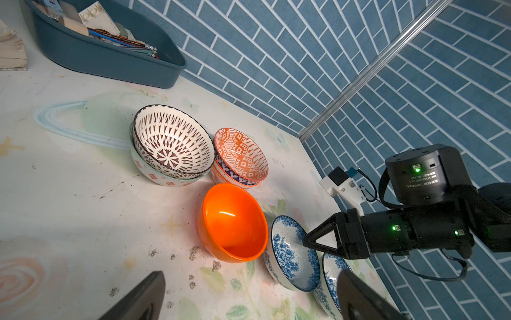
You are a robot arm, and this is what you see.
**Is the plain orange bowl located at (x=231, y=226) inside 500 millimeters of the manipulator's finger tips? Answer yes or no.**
Yes

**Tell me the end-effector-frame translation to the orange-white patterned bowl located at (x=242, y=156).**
Left by 16 millimeters; down by 57 millimeters; forward by 288 millimeters

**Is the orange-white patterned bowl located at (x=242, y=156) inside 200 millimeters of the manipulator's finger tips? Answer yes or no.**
No

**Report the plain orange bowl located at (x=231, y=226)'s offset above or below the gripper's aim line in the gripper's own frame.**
Down by 118 millimeters

